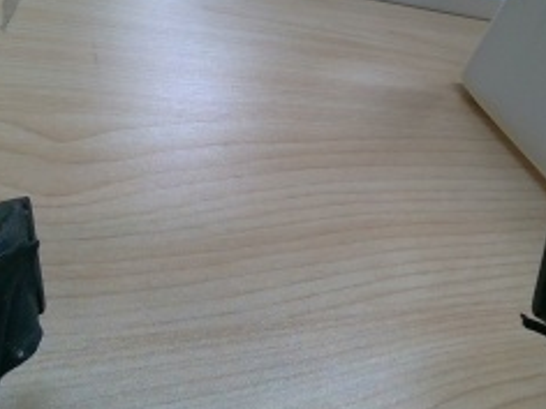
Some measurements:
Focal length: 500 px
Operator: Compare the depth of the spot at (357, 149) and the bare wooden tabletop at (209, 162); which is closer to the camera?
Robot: The bare wooden tabletop at (209, 162).
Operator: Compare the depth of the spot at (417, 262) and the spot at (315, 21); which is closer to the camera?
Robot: The spot at (417, 262).
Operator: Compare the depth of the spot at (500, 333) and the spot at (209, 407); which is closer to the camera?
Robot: The spot at (209, 407).
